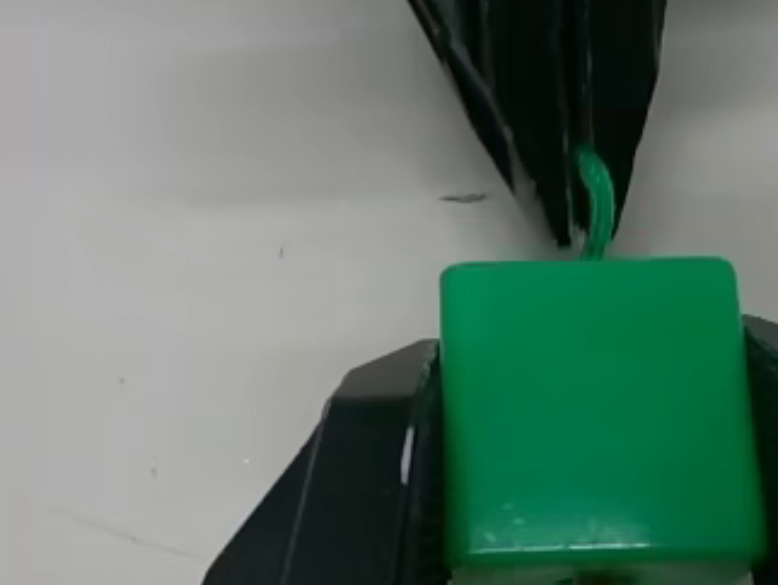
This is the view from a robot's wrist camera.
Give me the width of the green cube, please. 2.7 centimetres
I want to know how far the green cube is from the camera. 8.3 centimetres
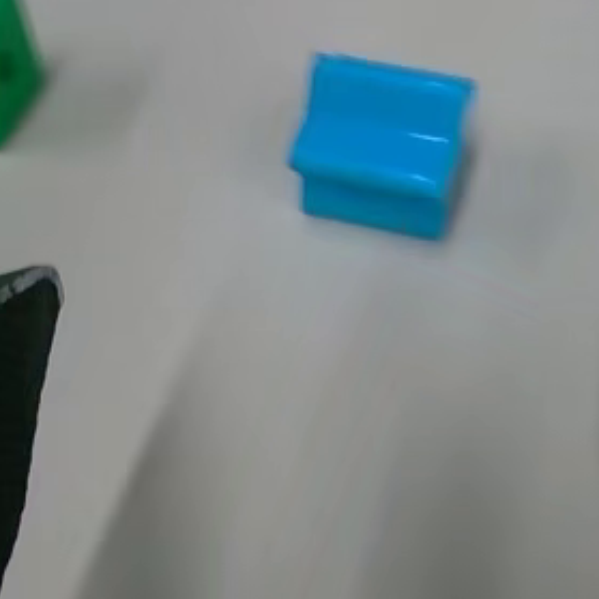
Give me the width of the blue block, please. 3.2 centimetres
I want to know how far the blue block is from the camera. 16.2 centimetres
